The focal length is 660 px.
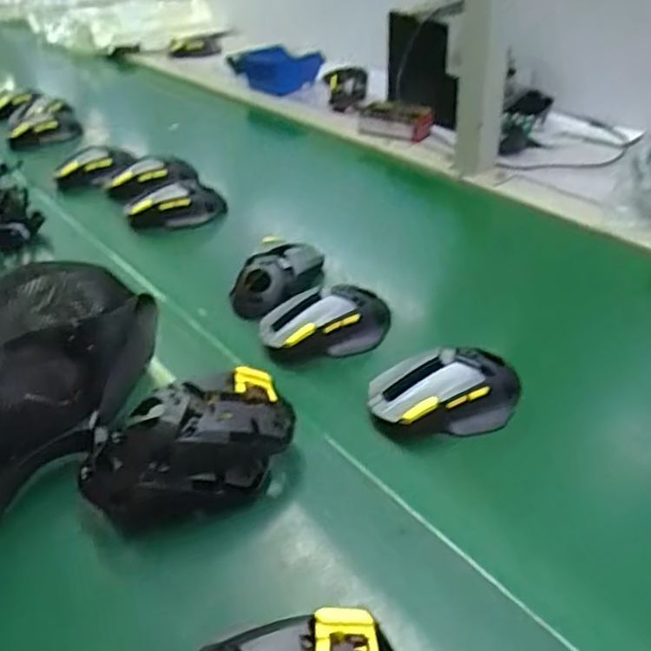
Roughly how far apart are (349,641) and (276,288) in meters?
0.36

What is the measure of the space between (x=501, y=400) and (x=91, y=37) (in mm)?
1220

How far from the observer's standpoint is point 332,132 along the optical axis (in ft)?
3.21

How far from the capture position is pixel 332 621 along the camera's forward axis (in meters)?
0.30

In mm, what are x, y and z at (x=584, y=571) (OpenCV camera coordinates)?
(403, 383, 1021)

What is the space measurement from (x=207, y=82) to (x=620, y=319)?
2.585ft

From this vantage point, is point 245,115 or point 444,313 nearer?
point 444,313

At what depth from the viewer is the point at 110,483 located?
0.41 m

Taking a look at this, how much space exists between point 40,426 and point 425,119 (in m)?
0.65

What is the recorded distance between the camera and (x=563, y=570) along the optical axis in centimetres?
103.0

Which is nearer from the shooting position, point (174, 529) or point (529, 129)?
point (174, 529)

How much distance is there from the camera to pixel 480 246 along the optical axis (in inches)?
33.83

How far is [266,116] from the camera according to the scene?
3.582 ft

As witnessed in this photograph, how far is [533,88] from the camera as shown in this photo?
0.95m

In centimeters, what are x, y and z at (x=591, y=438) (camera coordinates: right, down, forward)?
(40.1, 17.1, 98.9)

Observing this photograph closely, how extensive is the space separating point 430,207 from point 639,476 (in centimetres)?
51.2

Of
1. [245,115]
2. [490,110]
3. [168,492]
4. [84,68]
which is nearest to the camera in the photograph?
[168,492]

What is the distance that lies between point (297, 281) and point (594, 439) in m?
0.61

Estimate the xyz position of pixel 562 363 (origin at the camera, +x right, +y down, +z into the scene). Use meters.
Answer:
(0.345, 0.055, 0.956)

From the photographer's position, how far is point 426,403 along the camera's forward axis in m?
0.46

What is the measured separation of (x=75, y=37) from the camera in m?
1.36

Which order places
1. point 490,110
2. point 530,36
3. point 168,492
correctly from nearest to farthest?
1. point 168,492
2. point 490,110
3. point 530,36

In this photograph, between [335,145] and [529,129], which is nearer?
[529,129]
